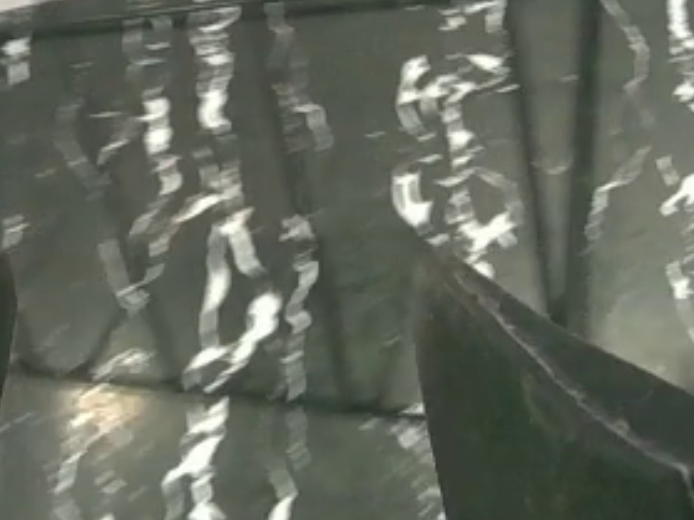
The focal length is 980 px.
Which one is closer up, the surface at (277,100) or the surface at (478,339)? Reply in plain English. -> Of the surface at (277,100) and the surface at (478,339), the shallower in depth is the surface at (478,339).
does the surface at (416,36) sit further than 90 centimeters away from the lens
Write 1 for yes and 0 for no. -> 0
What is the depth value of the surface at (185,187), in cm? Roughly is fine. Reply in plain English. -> From the viewpoint of this photo, the surface at (185,187) is 49 centimeters away.
